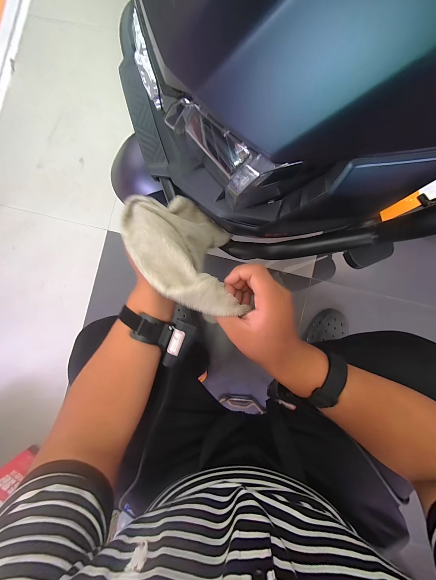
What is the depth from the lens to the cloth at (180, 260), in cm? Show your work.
Edge pixels: (125, 201), (249, 311)
True size across the line of sight ≈ 23.4 cm
Apparent size = √((249 - 125)² + (311 - 201)²) = 166 px
Focal length ≈ 230 px
Distance = focal length × true size / apparent size = 230 × 23.4 / 166 = 32.4 cm
